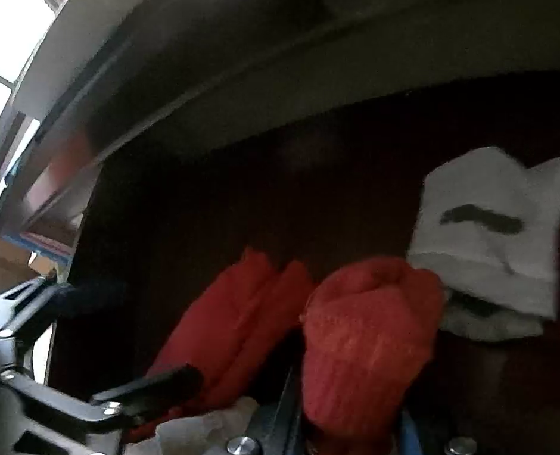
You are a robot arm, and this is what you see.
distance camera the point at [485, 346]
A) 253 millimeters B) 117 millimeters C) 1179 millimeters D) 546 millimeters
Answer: B
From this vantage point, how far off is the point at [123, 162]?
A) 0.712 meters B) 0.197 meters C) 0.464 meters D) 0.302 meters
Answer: D
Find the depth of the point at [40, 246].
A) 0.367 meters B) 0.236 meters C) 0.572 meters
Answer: C
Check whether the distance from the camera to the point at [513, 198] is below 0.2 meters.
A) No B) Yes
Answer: B
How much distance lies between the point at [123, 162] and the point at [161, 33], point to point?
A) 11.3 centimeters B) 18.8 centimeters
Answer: B
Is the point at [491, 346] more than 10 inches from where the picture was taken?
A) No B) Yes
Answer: A
